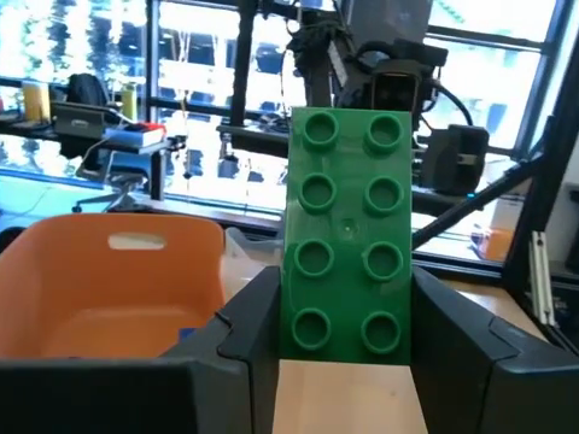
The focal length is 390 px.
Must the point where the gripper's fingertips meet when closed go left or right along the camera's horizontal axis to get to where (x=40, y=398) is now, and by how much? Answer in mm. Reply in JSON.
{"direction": "left", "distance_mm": 38}

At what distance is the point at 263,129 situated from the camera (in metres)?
1.20

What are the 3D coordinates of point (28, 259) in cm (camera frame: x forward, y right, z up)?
(38.1, -25.0, -4.1)

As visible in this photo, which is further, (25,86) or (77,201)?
(77,201)

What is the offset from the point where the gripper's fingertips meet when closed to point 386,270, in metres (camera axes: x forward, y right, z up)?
(-0.014, 0.009, 0.007)

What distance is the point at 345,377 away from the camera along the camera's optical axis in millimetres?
421

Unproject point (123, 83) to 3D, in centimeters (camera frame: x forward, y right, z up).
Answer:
(324.8, -135.5, 109.1)

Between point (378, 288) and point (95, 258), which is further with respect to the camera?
point (95, 258)

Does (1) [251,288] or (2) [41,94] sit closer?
(1) [251,288]

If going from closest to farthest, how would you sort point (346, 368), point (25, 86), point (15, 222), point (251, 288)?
point (251, 288)
point (346, 368)
point (25, 86)
point (15, 222)

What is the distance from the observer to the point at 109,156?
2.70 meters

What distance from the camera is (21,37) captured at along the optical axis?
3233 millimetres

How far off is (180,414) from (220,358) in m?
0.02

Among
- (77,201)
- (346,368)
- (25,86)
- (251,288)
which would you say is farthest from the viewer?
(77,201)

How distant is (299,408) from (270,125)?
98.7 centimetres

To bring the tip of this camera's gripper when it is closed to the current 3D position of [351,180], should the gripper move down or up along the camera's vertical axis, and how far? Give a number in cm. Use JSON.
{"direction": "up", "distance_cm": 3.0}

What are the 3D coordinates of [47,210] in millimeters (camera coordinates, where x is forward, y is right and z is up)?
(3014, -1829, 49)

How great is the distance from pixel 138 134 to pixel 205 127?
1276mm

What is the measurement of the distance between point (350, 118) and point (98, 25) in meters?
3.71

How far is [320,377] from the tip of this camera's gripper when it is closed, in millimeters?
344

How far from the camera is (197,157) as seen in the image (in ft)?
10.82

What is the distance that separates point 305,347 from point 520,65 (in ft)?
12.33

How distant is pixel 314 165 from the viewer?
103 mm

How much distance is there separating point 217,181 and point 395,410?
306.3 centimetres

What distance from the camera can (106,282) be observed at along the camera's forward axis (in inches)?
18.11

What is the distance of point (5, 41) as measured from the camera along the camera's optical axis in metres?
3.25

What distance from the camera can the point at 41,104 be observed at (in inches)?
82.16
